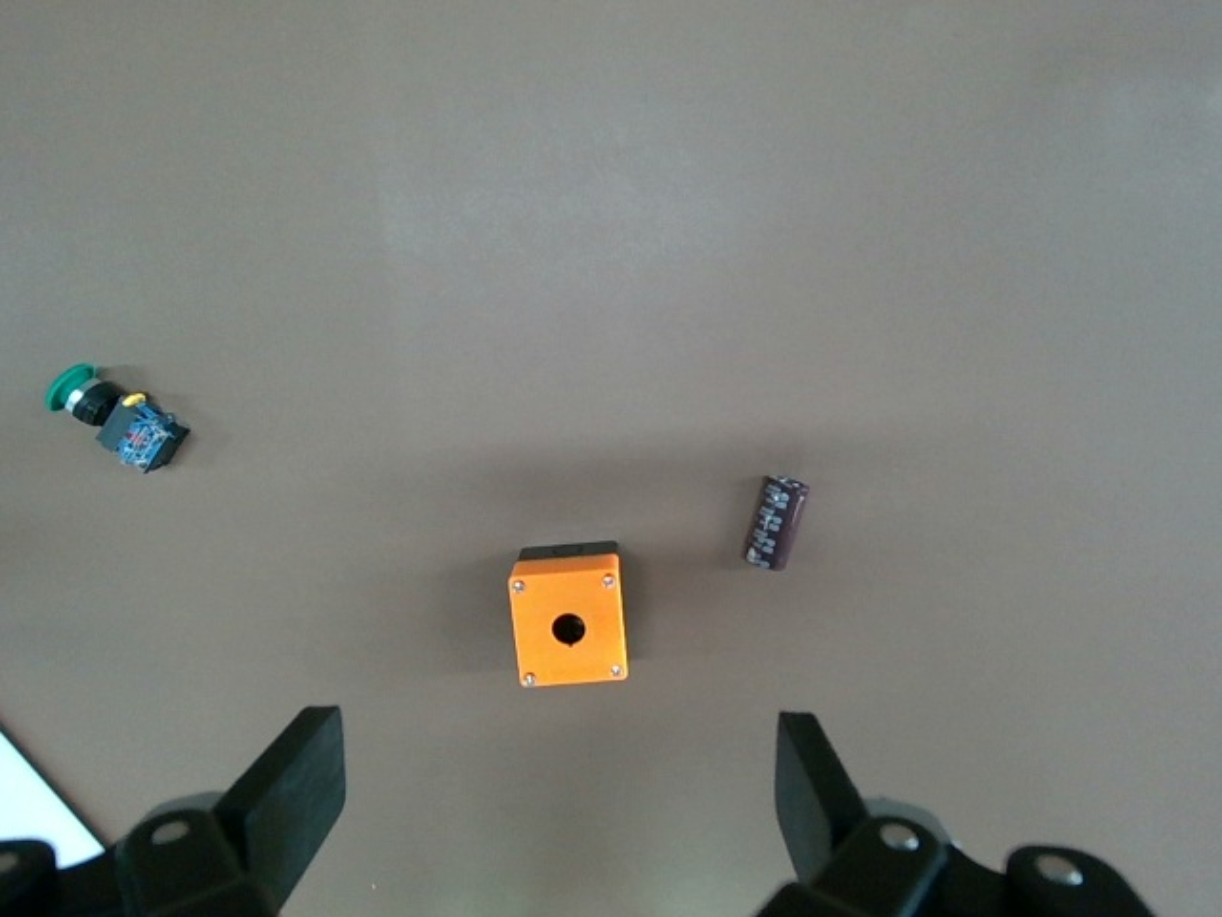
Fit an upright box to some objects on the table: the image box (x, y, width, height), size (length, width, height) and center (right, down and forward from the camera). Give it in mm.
- orange control box: [508, 543, 120, 145], [80, 72, 62], [-27, 103, 512] mm
- dark cylindrical capacitor: [743, 476, 67, 95], [64, 30, 26], [114, 44, 518] mm

